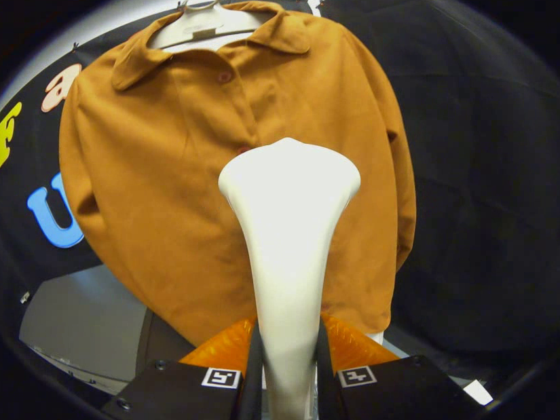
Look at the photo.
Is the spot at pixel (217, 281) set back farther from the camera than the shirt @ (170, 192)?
Yes
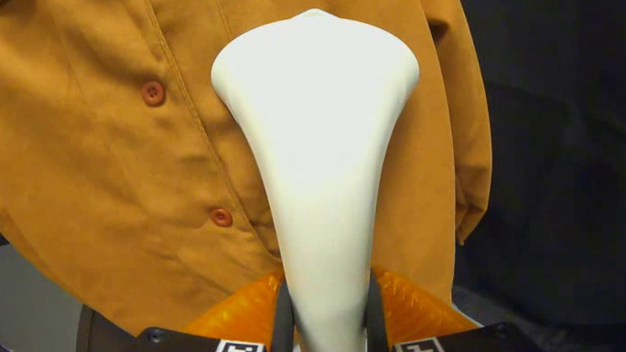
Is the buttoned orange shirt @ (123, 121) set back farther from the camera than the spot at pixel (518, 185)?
No
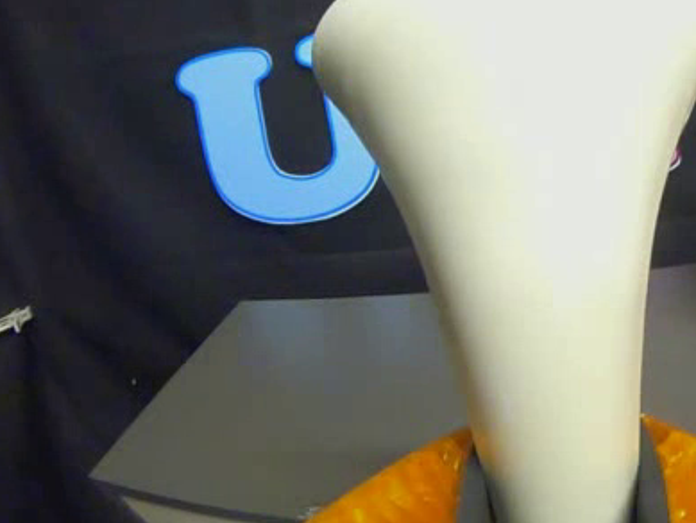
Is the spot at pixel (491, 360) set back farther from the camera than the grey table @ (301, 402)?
No
